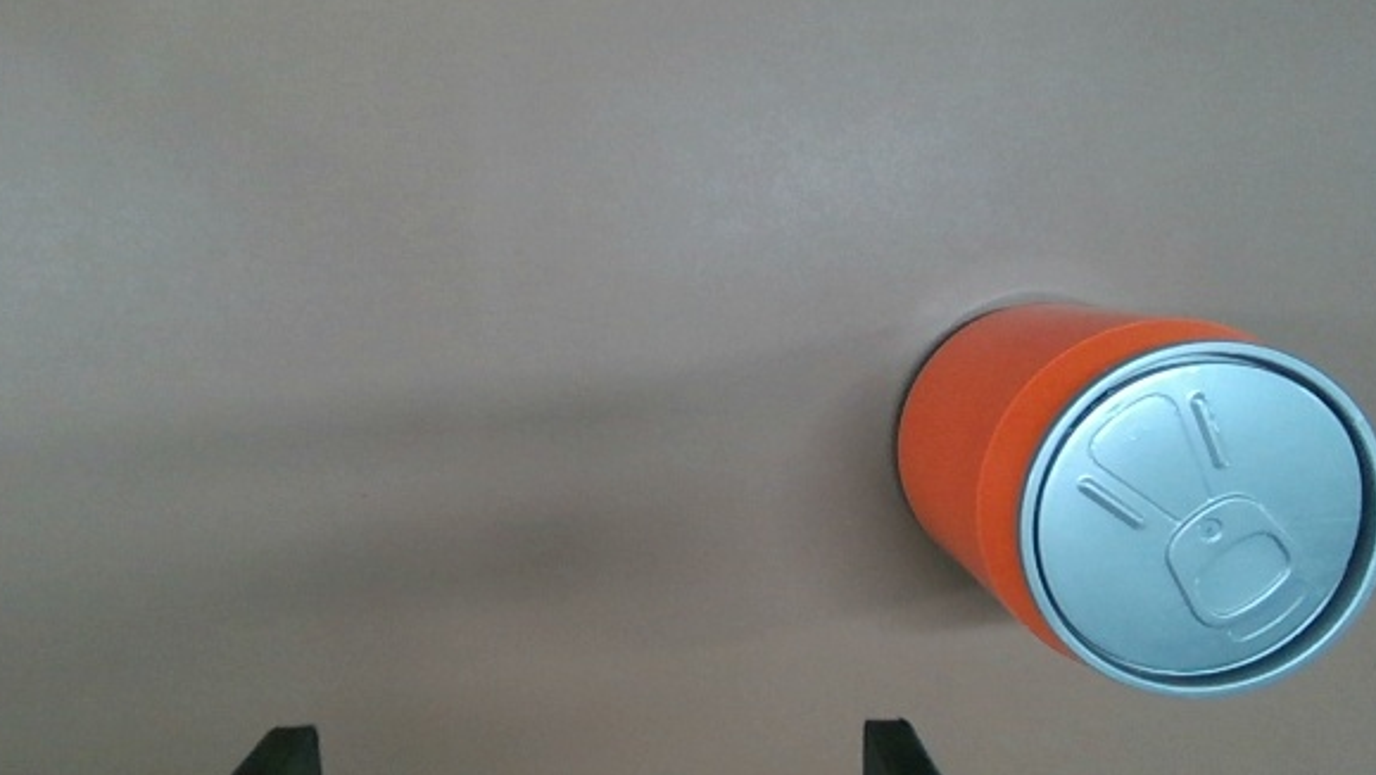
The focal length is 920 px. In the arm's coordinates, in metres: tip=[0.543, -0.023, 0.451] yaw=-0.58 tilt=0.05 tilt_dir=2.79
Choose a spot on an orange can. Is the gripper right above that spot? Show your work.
Orange can: at (1163, 490)
Spot straight below the gripper: (668, 402)
Gap right in the picture ≈ 0.229 m
Gap up in the picture ≈ -0.016 m
Picture right, in the arm's axes = (cos(yaw), sin(yaw)) = (cos(-0.58), sin(-0.58)) = (0.836, -0.548)
Picture up, in the arm's axes = (-sin(yaw), cos(yaw)) = (0.548, 0.836)
Move = gap right × picture right + gap up × picture up = 0.229 × (0.836, -0.548) + (-0.016) × (0.548, 0.836) = (0.183, -0.139) m
Goal = tip + move = (0.543, -0.023) + (0.183, -0.139) = (0.726, -0.162) m
Length of the move = √(0.183² + (-0.139)²) = 0.230 m
Lined up (within 0.02 m)? 0.230 ≥ 0.02, so no
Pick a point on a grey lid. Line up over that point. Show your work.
Grey lid: at (1206, 517)
Spot straight below the gripper: (668, 402)
Gap right in the picture ≈ 0.249 m
Gap up in the picture ≈ -0.027 m
Picture right, in the arm's axes = (cos(yaw), sin(yaw)) = (cos(-0.58), sin(-0.58)) = (0.836, -0.548)
Picture up, in the arm's axes = (-sin(yaw), cos(yaw)) = (0.548, 0.836)
Move = gap right × picture right + gap up × picture up = 0.249 × (0.836, -0.548) + (-0.027) × (0.548, 0.836) = (0.193, -0.159) m
Goal = tip + move = (0.543, -0.023) + (0.193, -0.159) = (0.736, -0.182) m
Length of the move = √(0.193² + (-0.159)²) = 0.250 m
Lined up before the move (within 0.02 m)? 0.250 ≥ 0.02, so no
